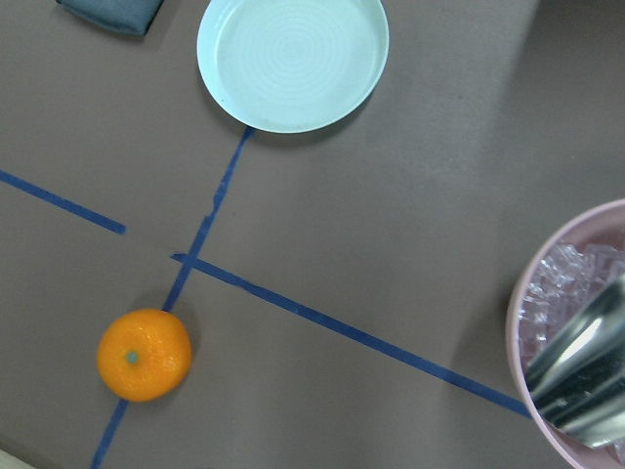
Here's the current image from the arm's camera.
Question: What's the depth to the surface at (x=480, y=25)? Answer in a sentence.
Answer: By my estimate, the surface at (x=480, y=25) is 17.1 inches from the camera.

Question: What's the depth to the surface at (x=388, y=222)? Answer in a sentence.
Answer: By my estimate, the surface at (x=388, y=222) is 16.3 inches from the camera.

Question: What's the depth to the surface at (x=250, y=144)? Answer in a sentence.
Answer: By my estimate, the surface at (x=250, y=144) is 17.3 inches from the camera.

Question: What's the depth to the surface at (x=78, y=350)? Answer in a sentence.
Answer: By my estimate, the surface at (x=78, y=350) is 16.7 inches from the camera.

Question: What's the depth to the surface at (x=518, y=427)? Answer in a sentence.
Answer: By my estimate, the surface at (x=518, y=427) is 14.9 inches from the camera.

Question: What's the depth to the surface at (x=67, y=189)? Answer in a sentence.
Answer: By my estimate, the surface at (x=67, y=189) is 17.7 inches from the camera.

Question: Say how far the surface at (x=460, y=374) is from the surface at (x=78, y=350). Answer in a sentence.
Answer: The surface at (x=78, y=350) lies at a distance from the surface at (x=460, y=374) of about 13.7 inches.

